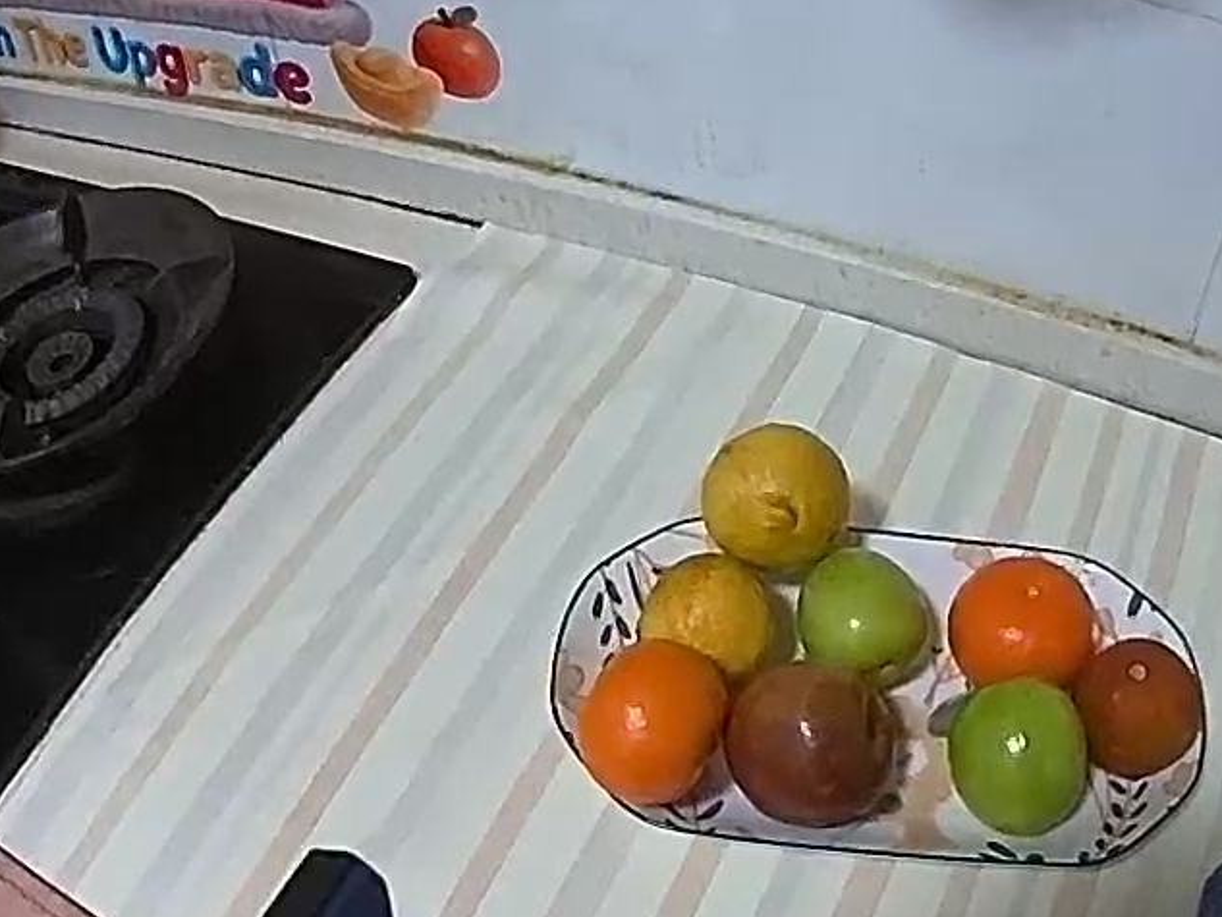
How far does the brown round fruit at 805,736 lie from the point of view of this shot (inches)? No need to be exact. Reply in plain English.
Along the camera's viewing axis, the brown round fruit at 805,736 is 17 inches out.
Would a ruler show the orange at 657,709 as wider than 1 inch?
yes
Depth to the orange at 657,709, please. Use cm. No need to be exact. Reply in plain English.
The range from the camera to the orange at 657,709 is 43 centimeters.
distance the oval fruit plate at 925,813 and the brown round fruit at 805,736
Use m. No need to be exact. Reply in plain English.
The estimated distance from the brown round fruit at 805,736 to the oval fruit plate at 925,813 is 0.08 meters.
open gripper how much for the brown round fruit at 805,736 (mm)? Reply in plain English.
The width across the brown round fruit at 805,736 works out to 67 millimeters.
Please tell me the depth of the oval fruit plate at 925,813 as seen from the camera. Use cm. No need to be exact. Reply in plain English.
The distance between the lens and the oval fruit plate at 925,813 is 48 centimeters.
